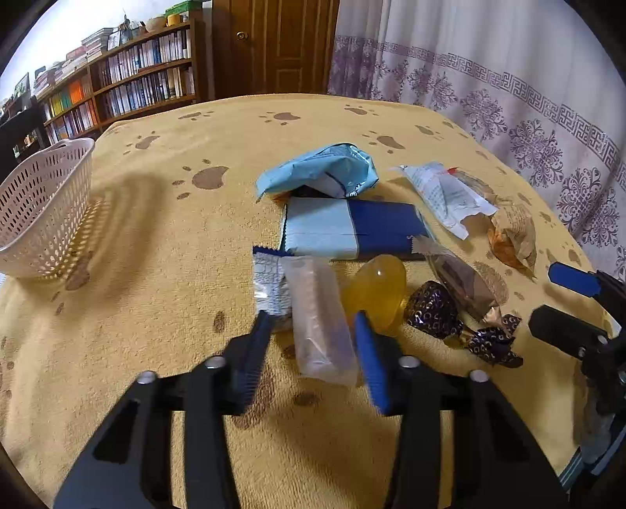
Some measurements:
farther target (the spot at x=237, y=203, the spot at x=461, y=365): the spot at x=237, y=203
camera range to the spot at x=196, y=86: 106.7 cm
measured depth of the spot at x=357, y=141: 29.4 cm
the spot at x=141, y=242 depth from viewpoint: 16.0 cm
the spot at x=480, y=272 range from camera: 17.1 cm
